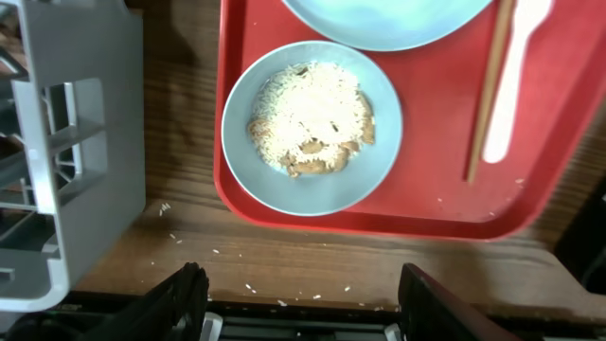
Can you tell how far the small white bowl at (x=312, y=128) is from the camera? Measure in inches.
9.4 inches or so.
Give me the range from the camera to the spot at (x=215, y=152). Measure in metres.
0.239 metres from the camera.
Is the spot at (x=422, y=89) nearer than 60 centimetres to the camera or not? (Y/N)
Y
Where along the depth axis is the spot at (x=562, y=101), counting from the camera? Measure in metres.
About 0.259 metres.
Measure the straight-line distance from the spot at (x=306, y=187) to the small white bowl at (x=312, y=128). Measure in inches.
Close to 1.9 inches.
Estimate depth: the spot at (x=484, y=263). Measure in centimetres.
The spot at (x=484, y=263) sits about 32.8 centimetres away.
